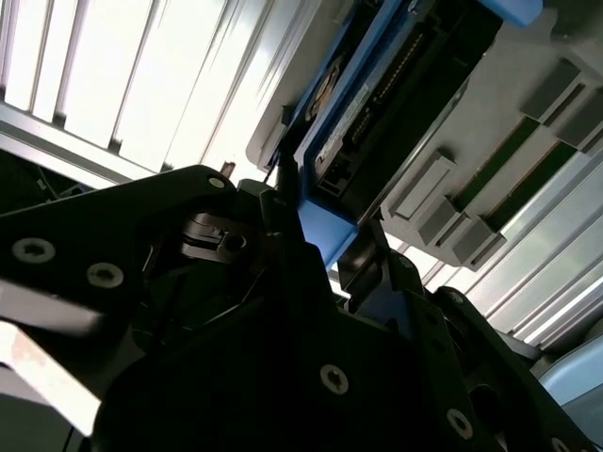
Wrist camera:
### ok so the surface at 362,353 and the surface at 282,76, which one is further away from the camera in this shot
The surface at 282,76.

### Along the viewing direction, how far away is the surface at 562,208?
0.298 m.

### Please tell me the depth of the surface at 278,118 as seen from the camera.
0.251 m.

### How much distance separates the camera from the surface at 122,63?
0.241 m.

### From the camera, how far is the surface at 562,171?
0.277 m.

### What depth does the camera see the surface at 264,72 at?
0.245 m.

